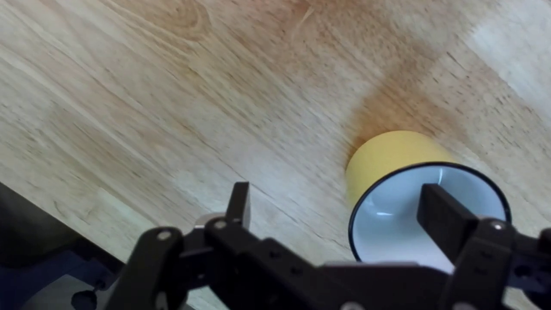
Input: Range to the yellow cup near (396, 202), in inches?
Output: 10.8
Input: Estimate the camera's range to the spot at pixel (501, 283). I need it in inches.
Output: 3.2
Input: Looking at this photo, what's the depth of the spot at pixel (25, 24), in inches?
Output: 10.3
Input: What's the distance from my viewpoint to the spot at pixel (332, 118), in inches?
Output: 10.3
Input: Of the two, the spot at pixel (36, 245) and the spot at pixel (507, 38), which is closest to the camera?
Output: spot at pixel (507, 38)
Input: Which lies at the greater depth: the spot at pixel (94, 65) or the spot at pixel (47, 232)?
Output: spot at pixel (47, 232)
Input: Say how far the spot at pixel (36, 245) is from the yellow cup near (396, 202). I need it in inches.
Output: 53.6
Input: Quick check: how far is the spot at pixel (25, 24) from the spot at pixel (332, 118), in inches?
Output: 10.4
